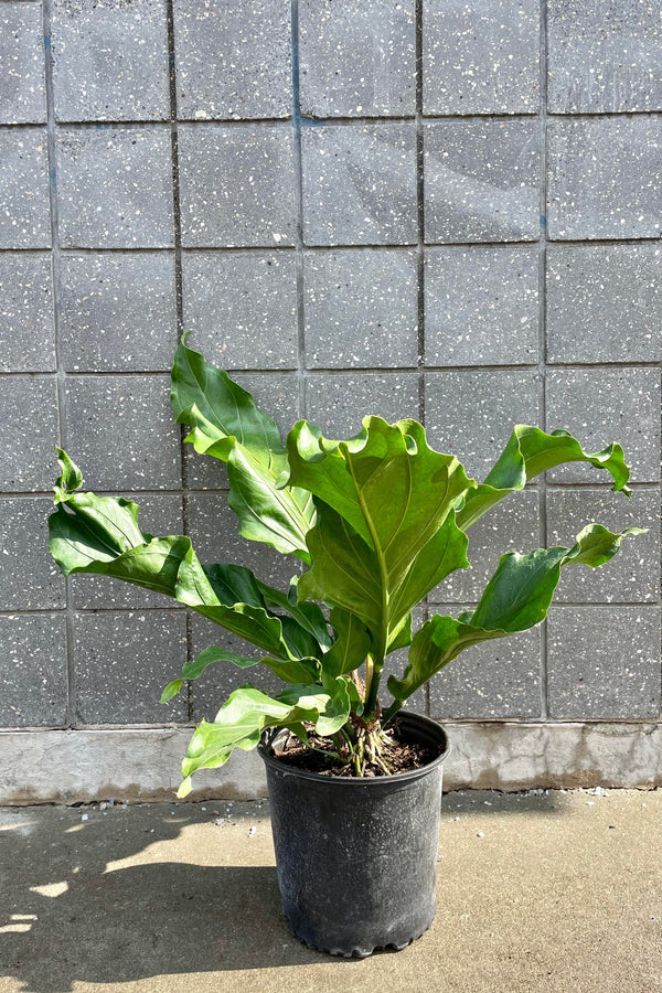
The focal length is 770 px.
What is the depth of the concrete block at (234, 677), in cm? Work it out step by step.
Opposite edges: (196, 614), (197, 723)
Physical span ≈ 31.7 cm
Span in the image = √((197 − 196)² + (723 − 614)²) = 109 px
Distance from the camera = focal length × physical span / span in the image = 770 × 31.7 / 109 = 223.9 cm
